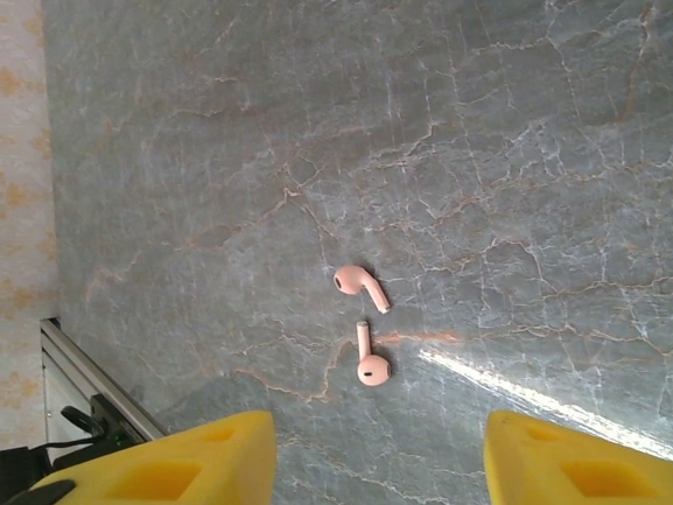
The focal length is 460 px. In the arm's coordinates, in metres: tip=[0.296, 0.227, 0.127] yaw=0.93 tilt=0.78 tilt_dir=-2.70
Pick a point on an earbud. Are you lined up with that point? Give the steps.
Earbud: at (351, 278)
Spot straight below the gripper: (567, 325)
Gap right in the image ~ -0.104 m
Gap up in the image ~ 0.010 m
Image right, in the arm's axes = (cos(yaw), sin(yaw)) = (cos(0.93), sin(0.93)) = (0.598, 0.802)
Image up, in the arm's axes = (-sin(yaw), cos(yaw)) = (-0.802, 0.598)
Move = gap right * image right + gap up * image up = -0.104 * (0.598, 0.802) + 0.010 * (-0.802, 0.598) = (-0.070, -0.077) m
New position = tip + move = (0.296, 0.227) + (-0.070, -0.077) = (0.226, 0.150) m
Distance to move = sqrt((-0.070)**2 + (-0.077)**2) = 0.104 m
Lined up (within 0.02 m)? 0.104 >= 0.02, so no
